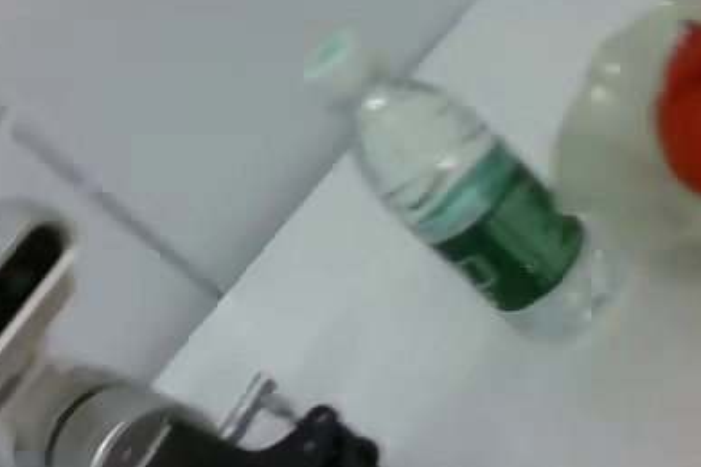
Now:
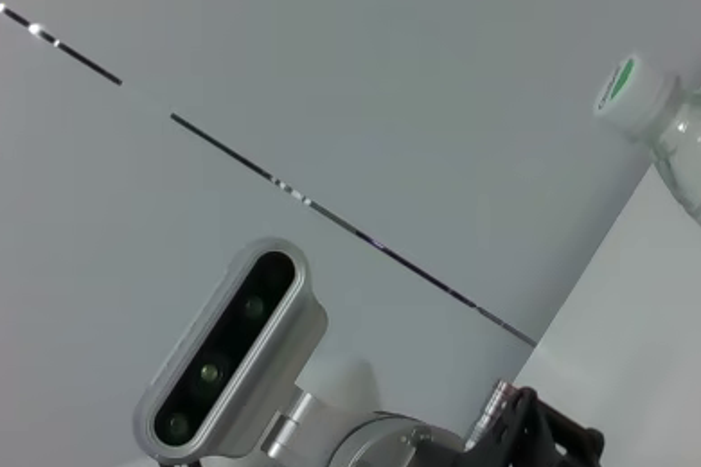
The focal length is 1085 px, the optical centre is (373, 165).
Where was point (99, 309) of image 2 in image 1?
out of view
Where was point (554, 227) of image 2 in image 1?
[256, 184]
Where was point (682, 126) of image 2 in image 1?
[375, 103]
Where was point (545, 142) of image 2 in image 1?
[260, 103]
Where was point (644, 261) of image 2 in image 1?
[332, 227]
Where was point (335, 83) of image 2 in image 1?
[58, 8]
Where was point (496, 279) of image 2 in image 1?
[193, 227]
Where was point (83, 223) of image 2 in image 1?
out of view
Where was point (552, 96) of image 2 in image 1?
[274, 60]
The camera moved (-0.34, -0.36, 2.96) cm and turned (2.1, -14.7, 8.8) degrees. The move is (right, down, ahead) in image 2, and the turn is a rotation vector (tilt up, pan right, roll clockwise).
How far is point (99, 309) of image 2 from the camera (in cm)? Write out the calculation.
Match in image 1: out of view, so can't triangulate
Estimated depth ≈ 85.2 cm
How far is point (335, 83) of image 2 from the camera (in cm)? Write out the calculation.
Match in image 1: (58, 8)
Lens distortion: small
Corrected for the turn = (58, 8) rotated by (-2.1, 14.7, -8.8) degrees = (328, 81)
Shift in x = 328 − 335 = -7 px, too small to triangulate
Estimated depth ≈ 85.6 cm
